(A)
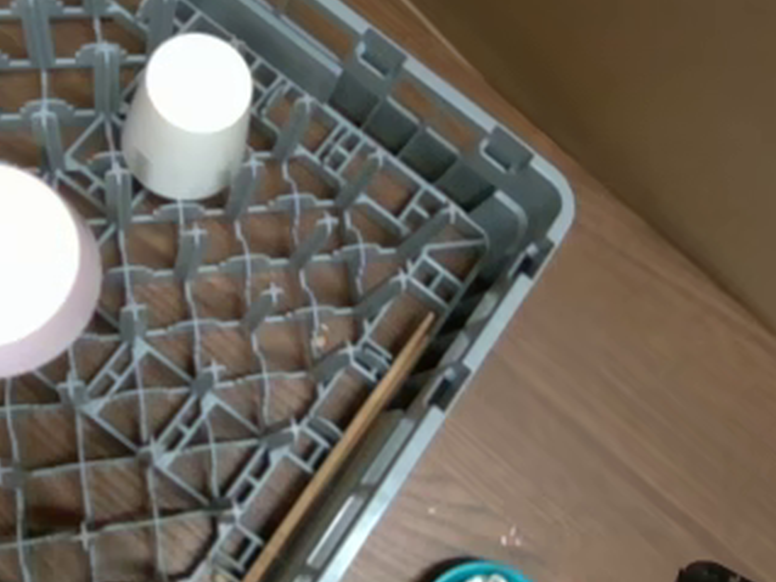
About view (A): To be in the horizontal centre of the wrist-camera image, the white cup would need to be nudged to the right.
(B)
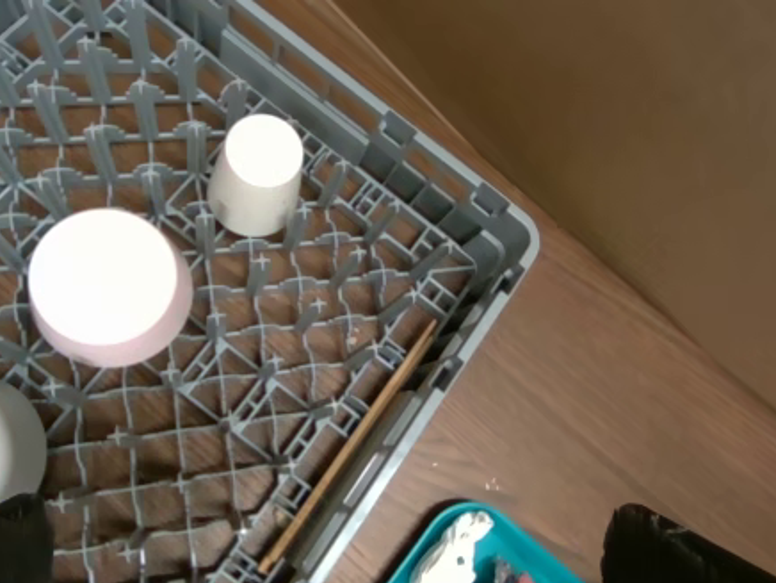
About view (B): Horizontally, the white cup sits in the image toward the left.
